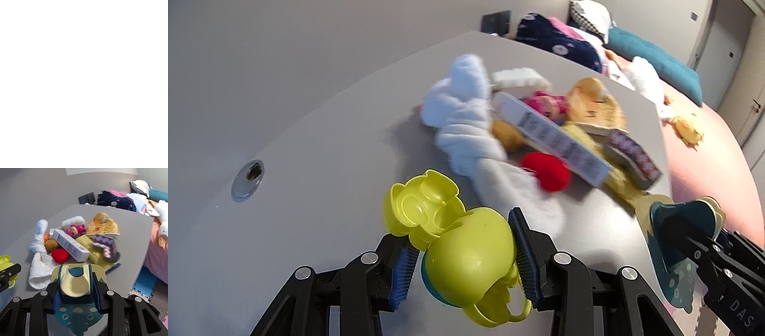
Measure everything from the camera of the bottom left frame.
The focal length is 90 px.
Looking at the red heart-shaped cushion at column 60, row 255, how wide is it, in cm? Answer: 4 cm or so.
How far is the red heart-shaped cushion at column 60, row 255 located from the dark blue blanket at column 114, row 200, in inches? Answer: About 23 in, straight-line.
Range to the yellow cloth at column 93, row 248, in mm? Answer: 228 mm from the camera.
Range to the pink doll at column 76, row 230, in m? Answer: Around 0.28 m.
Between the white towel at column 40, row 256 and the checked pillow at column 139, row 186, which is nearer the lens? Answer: That would be the white towel.
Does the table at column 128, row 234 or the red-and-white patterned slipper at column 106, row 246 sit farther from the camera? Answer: It's the table.
